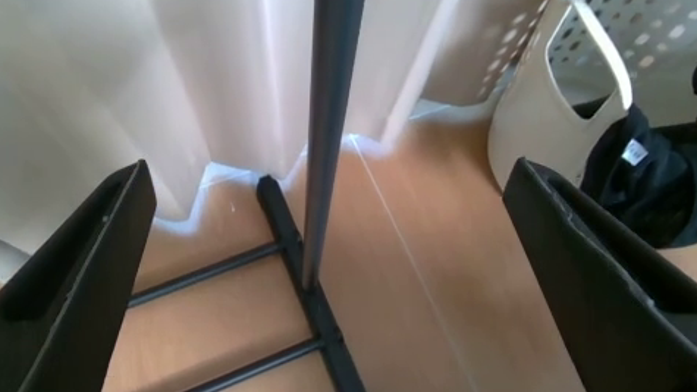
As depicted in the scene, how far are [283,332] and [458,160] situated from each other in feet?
1.459

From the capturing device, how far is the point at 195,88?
619 millimetres

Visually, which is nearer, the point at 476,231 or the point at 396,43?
the point at 396,43

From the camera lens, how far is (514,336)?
79.3cm

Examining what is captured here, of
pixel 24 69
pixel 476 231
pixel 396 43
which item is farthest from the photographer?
pixel 476 231

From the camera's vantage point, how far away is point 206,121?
69.5 centimetres

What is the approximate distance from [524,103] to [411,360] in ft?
1.369

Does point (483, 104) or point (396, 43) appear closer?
point (396, 43)

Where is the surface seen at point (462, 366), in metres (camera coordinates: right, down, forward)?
(0.173, 0.262, 0.765)

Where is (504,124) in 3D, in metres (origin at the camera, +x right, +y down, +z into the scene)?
(0.249, -0.118, 0.818)

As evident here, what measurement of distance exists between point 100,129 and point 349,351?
1.585 feet

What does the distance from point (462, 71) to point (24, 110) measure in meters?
0.654

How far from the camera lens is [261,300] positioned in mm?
770

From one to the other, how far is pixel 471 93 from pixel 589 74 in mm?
247

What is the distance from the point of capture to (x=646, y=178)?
21.63 inches

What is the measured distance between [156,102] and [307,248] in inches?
10.00

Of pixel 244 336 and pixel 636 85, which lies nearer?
pixel 244 336

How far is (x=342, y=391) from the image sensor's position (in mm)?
706

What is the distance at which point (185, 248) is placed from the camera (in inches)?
31.22

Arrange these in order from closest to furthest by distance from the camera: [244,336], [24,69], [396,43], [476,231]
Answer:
[24,69]
[396,43]
[244,336]
[476,231]

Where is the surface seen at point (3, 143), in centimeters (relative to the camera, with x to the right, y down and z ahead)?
(-37.8, -5.8, 49.0)

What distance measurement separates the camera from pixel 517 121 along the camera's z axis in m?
0.757

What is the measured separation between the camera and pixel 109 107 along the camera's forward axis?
1.552ft
